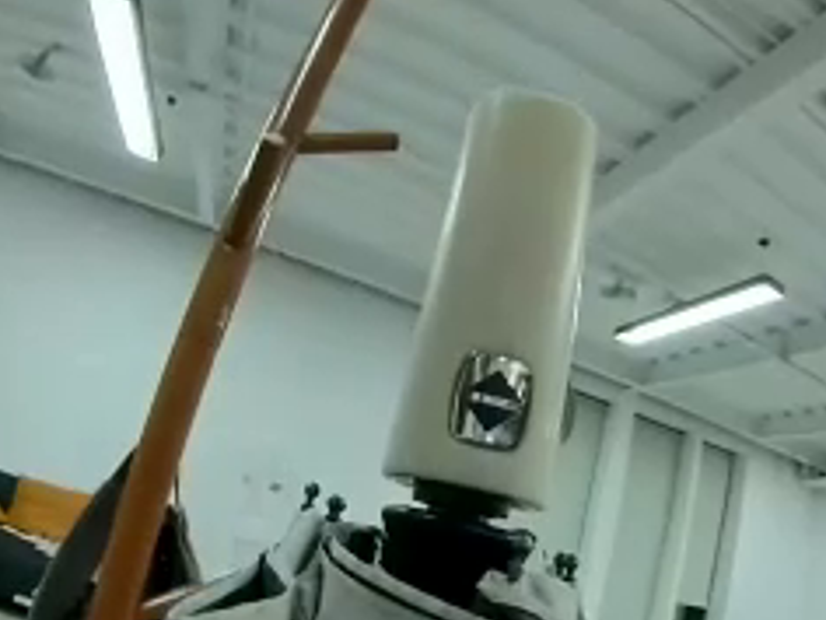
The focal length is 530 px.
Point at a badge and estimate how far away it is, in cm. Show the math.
Pixel: (488, 401)
Opposite edges: (485, 446), (498, 355)
Size in pixels = √((498 − 485)² + (446 − 355)²) = 92 px
Actual size ≈ 1.9 cm
Depth = focal length × actual size ÷ size in pixels = 530 × 1.9 ÷ 92 = 10.9 cm
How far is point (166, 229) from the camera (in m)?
3.389
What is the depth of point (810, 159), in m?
1.761
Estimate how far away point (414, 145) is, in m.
2.462
